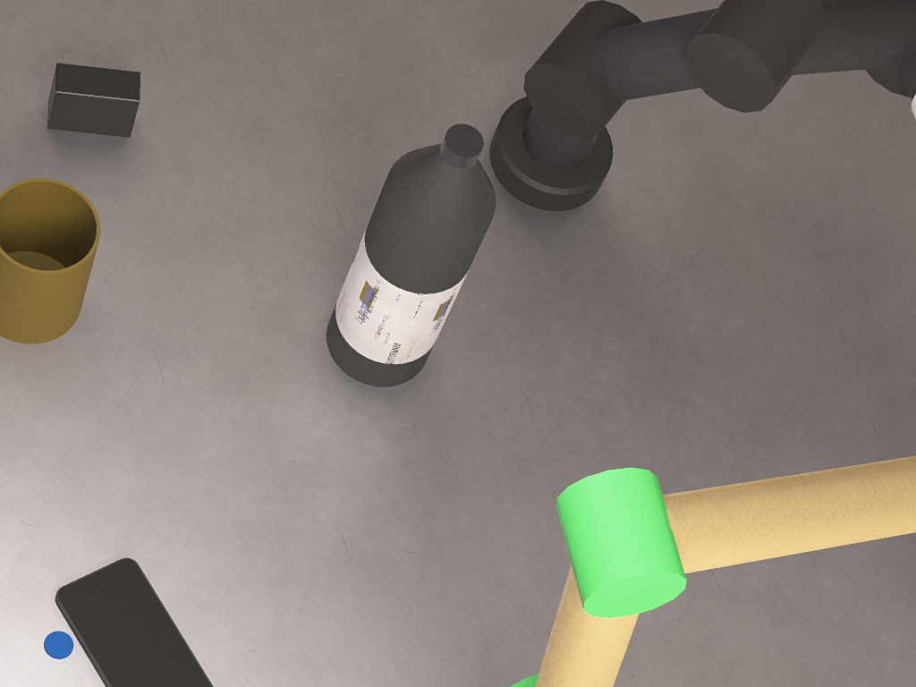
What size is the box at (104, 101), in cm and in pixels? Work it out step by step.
Actual span: about 7.3 cm
Edge pixels: (50, 95), (138, 105)
Span in the image = sqrt((138 - 50)^2 + (105 - 95)^2) = 89 px
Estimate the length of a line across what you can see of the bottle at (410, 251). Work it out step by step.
Actual span: about 8.7 cm
Edge pixels: (364, 233), (466, 274)
Span in the image = sqrt((466 - 364)^2 + (274 - 233)^2) = 110 px
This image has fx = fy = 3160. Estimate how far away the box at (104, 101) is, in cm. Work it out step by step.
Depth = focal length * actual span / span in the image = 3160 * 7.3 / 89 = 259.2 cm
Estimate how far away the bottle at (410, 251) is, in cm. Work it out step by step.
Depth = focal length * actual span / span in the image = 3160 * 8.7 / 110 = 249.9 cm
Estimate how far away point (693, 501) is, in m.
2.019
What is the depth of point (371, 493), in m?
2.565
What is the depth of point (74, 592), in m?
2.452
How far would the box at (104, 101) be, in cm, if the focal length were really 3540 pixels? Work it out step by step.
Depth = focal length * actual span / span in the image = 3540 * 7.3 / 89 = 290.4 cm
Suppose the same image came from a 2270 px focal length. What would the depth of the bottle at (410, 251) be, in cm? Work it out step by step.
Depth = focal length * actual span / span in the image = 2270 * 8.7 / 110 = 179.5 cm
